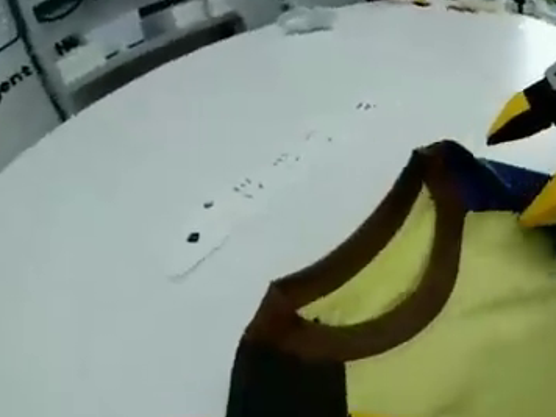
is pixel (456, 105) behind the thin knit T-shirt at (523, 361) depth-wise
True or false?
True.
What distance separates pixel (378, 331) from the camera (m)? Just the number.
0.145
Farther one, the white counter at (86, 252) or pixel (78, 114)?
pixel (78, 114)
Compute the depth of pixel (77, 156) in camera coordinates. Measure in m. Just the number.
0.414
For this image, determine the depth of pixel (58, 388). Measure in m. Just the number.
0.150
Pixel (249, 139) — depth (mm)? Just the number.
322
